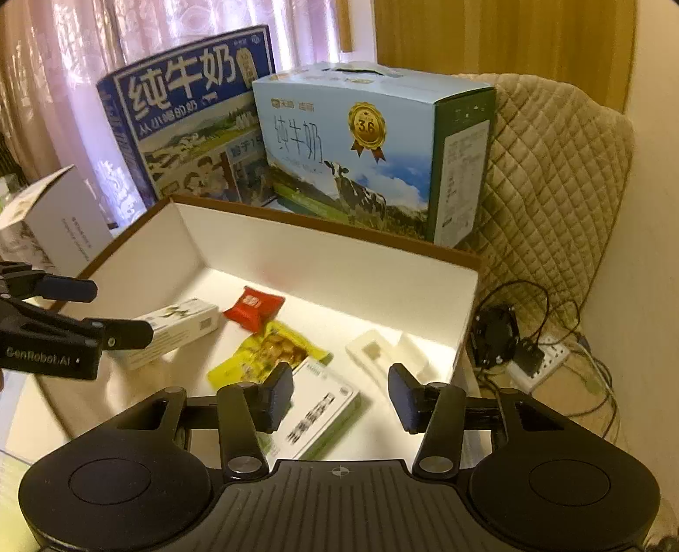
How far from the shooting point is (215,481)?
0.169ft

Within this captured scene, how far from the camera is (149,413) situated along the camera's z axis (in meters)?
0.07

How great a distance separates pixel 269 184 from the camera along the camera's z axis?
1.602 ft

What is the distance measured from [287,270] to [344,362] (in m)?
0.11

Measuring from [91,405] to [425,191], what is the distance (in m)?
0.39

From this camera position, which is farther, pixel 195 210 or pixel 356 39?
pixel 356 39

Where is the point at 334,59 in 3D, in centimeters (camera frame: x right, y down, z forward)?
(-1.8, -79.9, 101.6)

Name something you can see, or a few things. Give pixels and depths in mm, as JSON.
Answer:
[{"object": "clip", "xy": [387, 353], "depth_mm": 270}]

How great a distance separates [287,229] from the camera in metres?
0.28

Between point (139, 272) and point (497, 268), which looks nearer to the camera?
point (139, 272)

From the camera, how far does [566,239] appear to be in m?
0.52

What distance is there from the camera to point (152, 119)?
301 millimetres

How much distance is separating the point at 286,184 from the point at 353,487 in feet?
1.45

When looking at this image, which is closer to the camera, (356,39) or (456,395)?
(456,395)

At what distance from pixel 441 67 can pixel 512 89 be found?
0.353 ft

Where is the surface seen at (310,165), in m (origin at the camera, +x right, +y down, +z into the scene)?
(-0.035, -0.134, 0.379)

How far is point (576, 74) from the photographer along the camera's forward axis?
36.3cm

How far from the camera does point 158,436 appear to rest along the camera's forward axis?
0.195 ft
